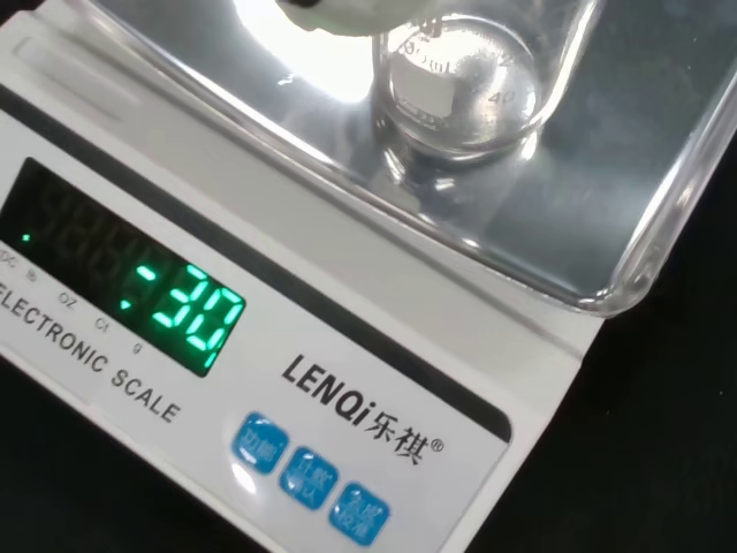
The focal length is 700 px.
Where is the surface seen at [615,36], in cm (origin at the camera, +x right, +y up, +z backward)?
(6.9, 6.8, -20.0)

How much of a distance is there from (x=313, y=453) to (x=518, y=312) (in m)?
0.066

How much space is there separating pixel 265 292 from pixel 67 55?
0.091m

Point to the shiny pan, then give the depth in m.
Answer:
(347, 151), 0.181 m

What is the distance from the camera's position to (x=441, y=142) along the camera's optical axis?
0.606ft

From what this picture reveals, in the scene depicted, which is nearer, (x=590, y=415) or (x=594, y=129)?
(x=594, y=129)

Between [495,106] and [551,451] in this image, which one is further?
[551,451]

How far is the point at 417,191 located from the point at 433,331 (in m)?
0.036

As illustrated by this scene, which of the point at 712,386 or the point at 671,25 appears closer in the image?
the point at 671,25

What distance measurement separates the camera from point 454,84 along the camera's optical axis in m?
0.192

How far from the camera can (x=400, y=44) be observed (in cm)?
19.5

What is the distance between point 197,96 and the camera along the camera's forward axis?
0.185 meters

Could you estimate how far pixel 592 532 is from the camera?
0.744 ft

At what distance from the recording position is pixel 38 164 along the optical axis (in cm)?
20.2

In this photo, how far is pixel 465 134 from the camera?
0.186 m

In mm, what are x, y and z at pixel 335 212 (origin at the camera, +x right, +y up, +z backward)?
(-10, 18, -191)

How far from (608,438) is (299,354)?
0.115m

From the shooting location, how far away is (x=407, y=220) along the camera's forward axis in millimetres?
178

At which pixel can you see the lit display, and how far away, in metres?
(190, 317), 0.194 metres
